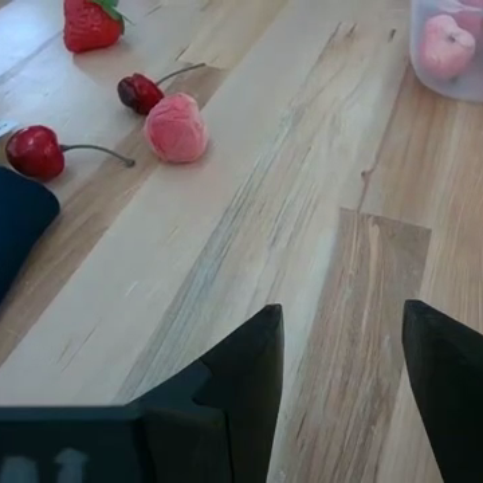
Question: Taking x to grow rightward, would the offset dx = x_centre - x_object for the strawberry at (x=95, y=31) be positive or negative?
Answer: positive

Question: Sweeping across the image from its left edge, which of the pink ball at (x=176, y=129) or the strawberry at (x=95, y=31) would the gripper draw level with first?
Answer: the strawberry

